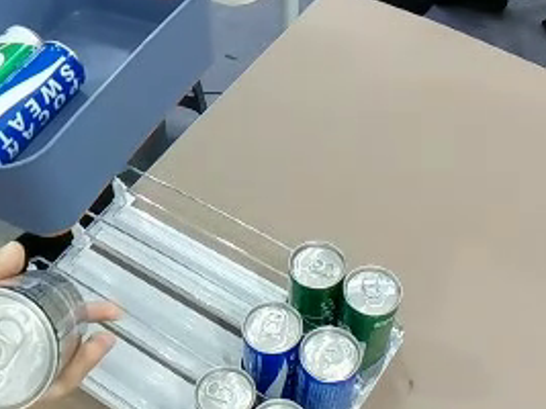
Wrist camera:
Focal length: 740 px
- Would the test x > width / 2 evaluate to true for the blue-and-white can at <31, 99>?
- no
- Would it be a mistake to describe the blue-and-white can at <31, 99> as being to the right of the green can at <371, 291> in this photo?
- yes
